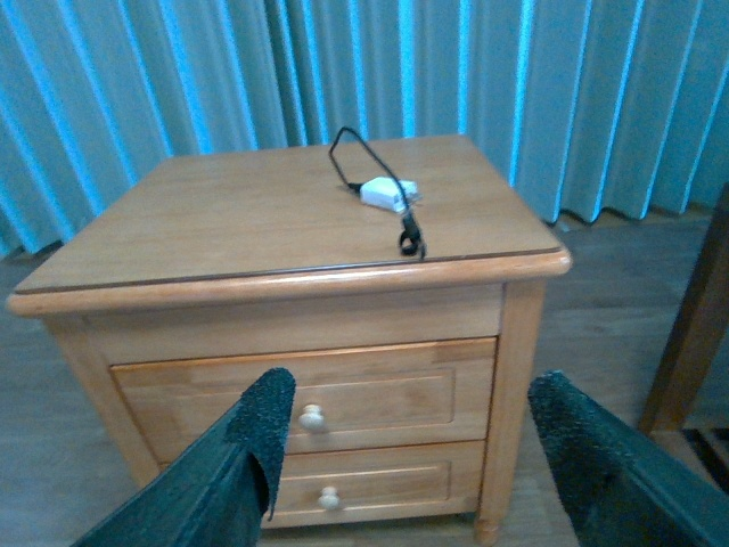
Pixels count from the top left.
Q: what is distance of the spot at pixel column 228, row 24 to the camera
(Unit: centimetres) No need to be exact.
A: 110 cm or so.
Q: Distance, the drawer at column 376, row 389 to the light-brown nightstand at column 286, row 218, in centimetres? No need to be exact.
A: Best guess: 20 cm.
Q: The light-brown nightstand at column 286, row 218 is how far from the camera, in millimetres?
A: 464 mm.
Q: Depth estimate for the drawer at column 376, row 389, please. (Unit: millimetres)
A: 452 mm or so.
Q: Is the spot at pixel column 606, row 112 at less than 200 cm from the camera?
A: Yes.
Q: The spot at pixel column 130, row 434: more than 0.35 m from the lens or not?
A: Yes.
